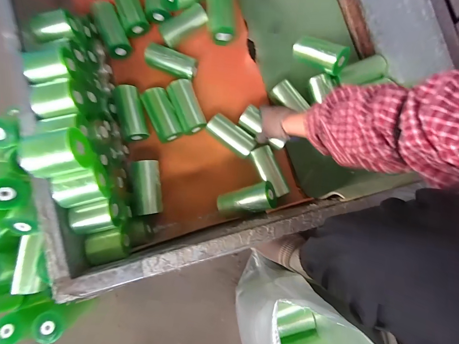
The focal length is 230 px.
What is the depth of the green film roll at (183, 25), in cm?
59.5
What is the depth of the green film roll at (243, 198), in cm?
52.8
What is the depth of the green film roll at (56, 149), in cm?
35.6
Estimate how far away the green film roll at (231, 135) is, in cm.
56.7
